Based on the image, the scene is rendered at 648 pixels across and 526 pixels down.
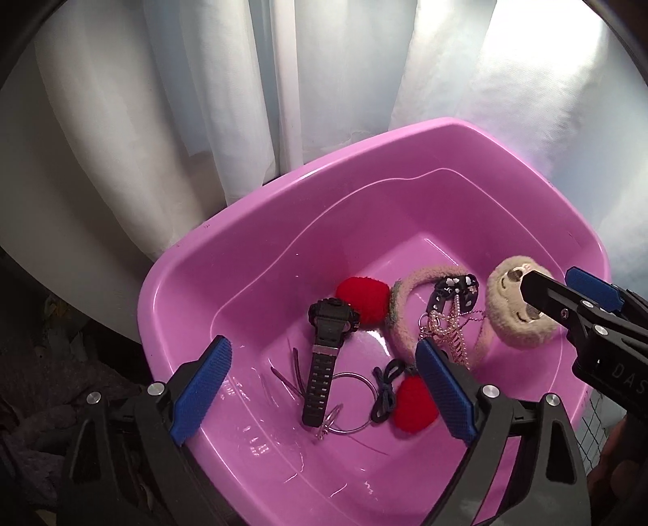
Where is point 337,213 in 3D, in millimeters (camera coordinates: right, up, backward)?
(12, 48, -207)

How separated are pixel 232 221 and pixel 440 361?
132mm

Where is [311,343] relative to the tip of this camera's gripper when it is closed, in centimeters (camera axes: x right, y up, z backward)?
(-1.5, -5.1, -15.2)

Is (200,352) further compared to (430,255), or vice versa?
(430,255)

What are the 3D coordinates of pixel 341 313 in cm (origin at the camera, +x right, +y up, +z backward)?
(1.6, -4.1, -23.4)

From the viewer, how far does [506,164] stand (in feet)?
0.66

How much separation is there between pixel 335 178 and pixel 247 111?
148 mm

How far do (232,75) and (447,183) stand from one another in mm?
278

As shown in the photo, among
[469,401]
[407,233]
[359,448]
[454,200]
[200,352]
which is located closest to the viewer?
[469,401]

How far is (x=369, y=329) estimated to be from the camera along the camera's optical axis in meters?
0.29

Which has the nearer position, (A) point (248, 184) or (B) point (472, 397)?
(B) point (472, 397)

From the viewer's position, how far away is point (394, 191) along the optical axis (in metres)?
0.24

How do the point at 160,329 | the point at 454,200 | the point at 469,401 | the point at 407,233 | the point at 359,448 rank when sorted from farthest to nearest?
the point at 407,233
the point at 454,200
the point at 359,448
the point at 160,329
the point at 469,401

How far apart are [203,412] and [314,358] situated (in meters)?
0.15

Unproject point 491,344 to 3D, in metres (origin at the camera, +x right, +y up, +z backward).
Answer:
(0.222, -0.099, -0.266)

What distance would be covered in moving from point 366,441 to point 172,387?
236mm

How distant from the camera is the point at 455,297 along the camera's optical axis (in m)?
0.29

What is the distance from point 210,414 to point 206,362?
34 millimetres

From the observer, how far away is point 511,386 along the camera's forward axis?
168 millimetres

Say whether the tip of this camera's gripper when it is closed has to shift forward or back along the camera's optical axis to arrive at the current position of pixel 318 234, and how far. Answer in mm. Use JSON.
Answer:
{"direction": "forward", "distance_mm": 78}

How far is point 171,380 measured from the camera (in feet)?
0.24

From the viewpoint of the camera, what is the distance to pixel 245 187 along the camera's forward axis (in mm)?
303

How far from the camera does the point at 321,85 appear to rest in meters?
0.26

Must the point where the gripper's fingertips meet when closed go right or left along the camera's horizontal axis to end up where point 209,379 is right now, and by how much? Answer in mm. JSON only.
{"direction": "left", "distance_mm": 47}

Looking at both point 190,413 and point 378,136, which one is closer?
point 190,413

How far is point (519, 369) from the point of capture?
0.18 metres

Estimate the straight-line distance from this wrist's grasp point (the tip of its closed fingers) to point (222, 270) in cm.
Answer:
8.1
